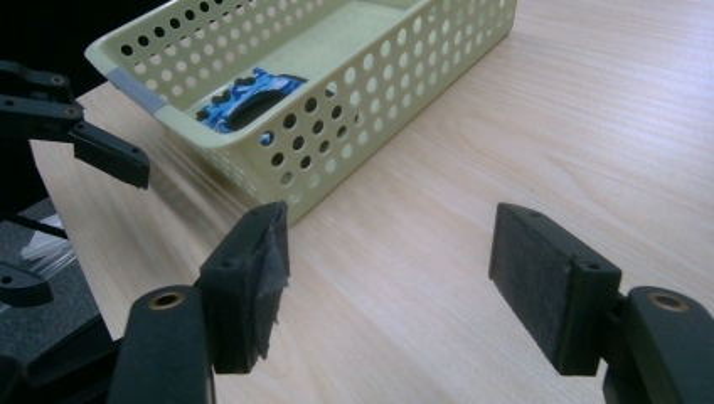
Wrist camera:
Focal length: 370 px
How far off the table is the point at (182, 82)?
about 2.7 centimeters

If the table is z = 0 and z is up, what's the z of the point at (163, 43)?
about 6.1 centimeters

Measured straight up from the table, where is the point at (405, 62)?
about 5.2 centimeters

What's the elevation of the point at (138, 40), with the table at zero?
about 7.1 centimeters

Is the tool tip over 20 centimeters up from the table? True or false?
false

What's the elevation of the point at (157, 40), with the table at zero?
about 6.6 centimeters

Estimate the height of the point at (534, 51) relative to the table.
about 0.0 centimeters

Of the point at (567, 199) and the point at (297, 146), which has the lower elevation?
the point at (567, 199)

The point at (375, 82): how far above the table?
about 5.4 centimeters

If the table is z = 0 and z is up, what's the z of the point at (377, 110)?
about 3.5 centimeters

